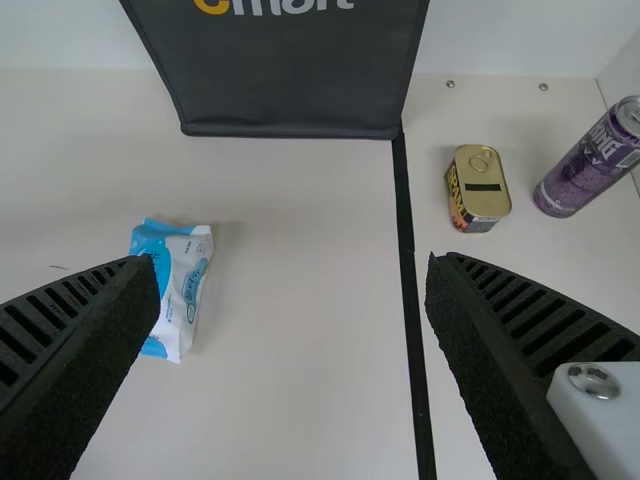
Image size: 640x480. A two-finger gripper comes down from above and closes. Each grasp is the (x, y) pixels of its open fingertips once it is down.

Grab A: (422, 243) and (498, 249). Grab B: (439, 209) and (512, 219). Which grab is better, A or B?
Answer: B

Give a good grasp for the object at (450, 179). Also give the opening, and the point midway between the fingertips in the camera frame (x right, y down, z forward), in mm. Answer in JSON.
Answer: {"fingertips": [[442, 198], [505, 219]], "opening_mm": 80, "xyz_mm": [188, -37, 482]}

